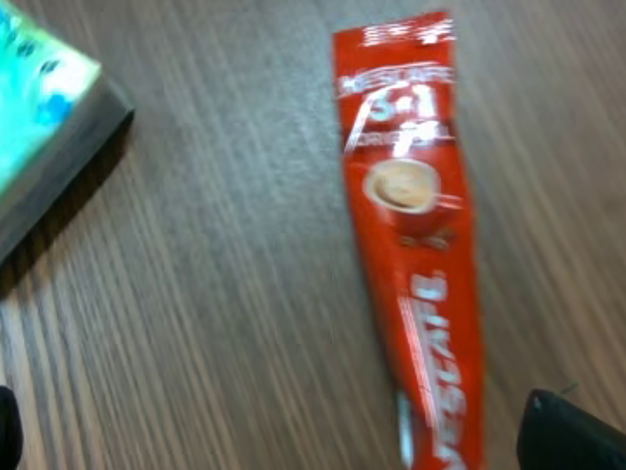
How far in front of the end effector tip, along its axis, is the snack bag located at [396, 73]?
approx. 0.086m

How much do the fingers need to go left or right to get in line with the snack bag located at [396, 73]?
right 0.035m

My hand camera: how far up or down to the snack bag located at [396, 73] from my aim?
up 0.041m

